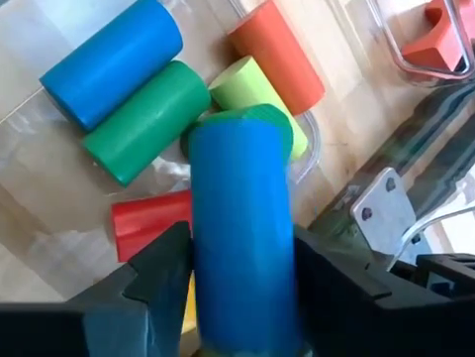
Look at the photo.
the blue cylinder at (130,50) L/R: Left.
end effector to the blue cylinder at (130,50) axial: 5.6 centimetres.
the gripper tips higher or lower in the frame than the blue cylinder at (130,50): Lower.
